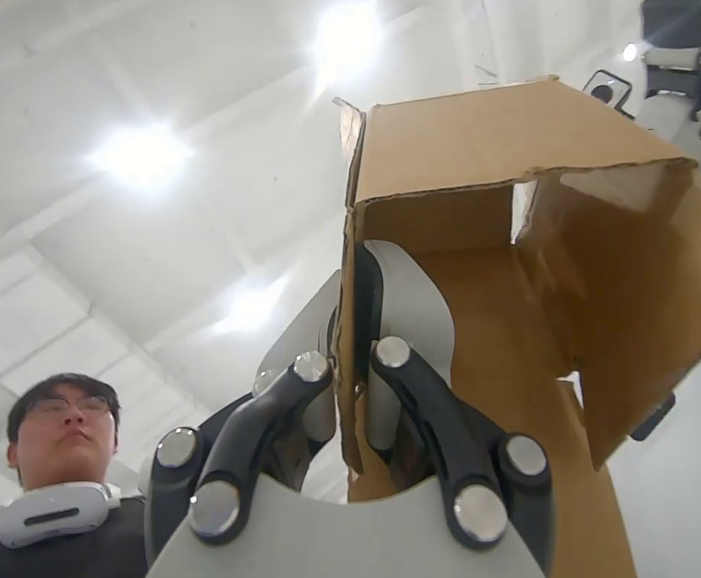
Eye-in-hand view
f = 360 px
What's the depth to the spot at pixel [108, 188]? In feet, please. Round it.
11 ft
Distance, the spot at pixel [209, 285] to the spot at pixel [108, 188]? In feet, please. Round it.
5 ft
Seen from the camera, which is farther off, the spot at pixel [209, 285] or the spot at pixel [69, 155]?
the spot at pixel [209, 285]
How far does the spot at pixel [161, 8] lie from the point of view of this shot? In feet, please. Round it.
10 ft
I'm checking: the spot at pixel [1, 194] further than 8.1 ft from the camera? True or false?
true
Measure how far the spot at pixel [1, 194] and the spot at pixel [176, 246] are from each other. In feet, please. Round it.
6 ft
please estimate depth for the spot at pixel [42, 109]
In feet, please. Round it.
10 ft
